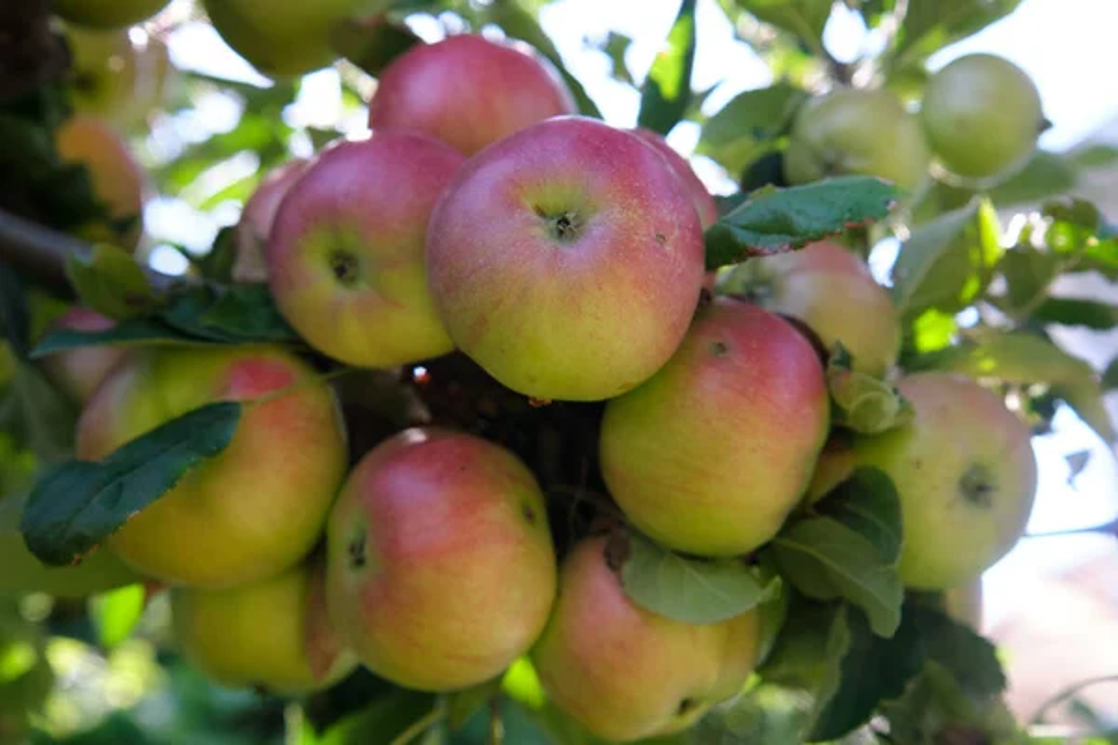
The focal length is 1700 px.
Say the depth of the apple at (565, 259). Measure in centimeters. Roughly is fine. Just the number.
41
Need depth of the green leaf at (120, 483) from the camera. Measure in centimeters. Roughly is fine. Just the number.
45
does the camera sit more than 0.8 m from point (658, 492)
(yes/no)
no
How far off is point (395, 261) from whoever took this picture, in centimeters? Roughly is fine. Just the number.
47
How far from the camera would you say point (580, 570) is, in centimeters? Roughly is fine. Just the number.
48
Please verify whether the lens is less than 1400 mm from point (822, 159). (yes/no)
yes
